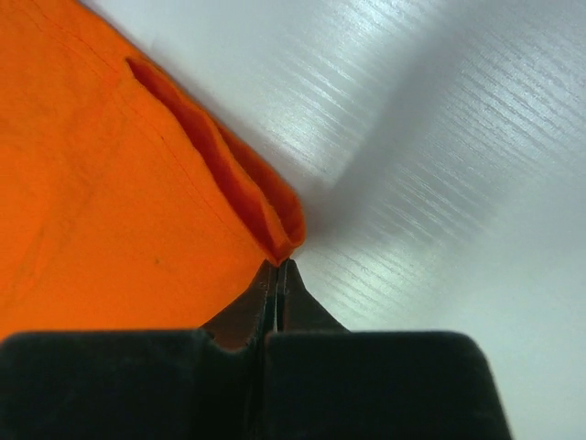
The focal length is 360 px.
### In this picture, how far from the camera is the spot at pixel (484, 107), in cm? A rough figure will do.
12 cm

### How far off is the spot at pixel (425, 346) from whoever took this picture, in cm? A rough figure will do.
3 cm

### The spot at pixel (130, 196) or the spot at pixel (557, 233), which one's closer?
The spot at pixel (557, 233)

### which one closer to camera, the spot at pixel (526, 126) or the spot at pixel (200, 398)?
The spot at pixel (200, 398)

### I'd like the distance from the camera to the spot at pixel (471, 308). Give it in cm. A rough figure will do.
16 cm

